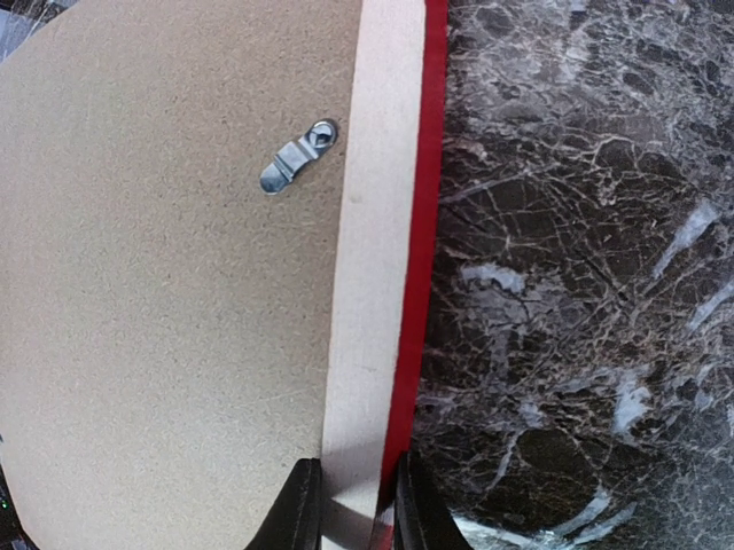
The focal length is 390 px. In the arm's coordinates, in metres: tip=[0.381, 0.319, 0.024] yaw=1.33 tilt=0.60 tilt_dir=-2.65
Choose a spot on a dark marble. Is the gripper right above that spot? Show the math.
Dark marble: pixel (575, 415)
Going straight down, the gripper lands at: (358, 474)
Error right in the image ~ 0.053 m
Error up in the image ~ 0.018 m
Image right, in the arm's axes = (cos(yaw), sin(yaw)) = (cos(1.33), sin(1.33)) = (0.238, 0.971)
Image up, in the arm's axes = (-sin(yaw), cos(yaw)) = (-0.971, 0.238)
Move = error right * image right + error up * image up = 0.053 * (0.238, 0.971) + 0.018 * (-0.971, 0.238) = (-0.005, 0.056) m
Target = tip + move = (0.381, 0.319) + (-0.005, 0.056) = (0.376, 0.375) m
Distance to move = sqrt((-0.005)**2 + 0.056**2) = 0.056 m
Lined up (within 0.02 m)? 0.056 >= 0.02, so no
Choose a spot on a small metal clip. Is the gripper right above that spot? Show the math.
Small metal clip: pixel (296, 154)
Going straight down, the gripper lands at: (358, 474)
Error right in the image ~ -0.015 m
Error up in the image ~ 0.083 m
Image right, in the arm's axes = (cos(yaw), sin(yaw)) = (cos(1.33), sin(1.33)) = (0.238, 0.971)
Image up, in the arm's axes = (-sin(yaw), cos(yaw)) = (-0.971, 0.238)
Move = error right * image right + error up * image up = -0.015 * (0.238, 0.971) + 0.083 * (-0.971, 0.238) = (-0.084, 0.005) m
Target = tip + move = (0.381, 0.319) + (-0.084, 0.005) = (0.297, 0.324) m
Distance to move = sqrt((-0.084)**2 + 0.005**2) = 0.084 m
Lined up (within 0.02 m)? 0.084 >= 0.02, so no
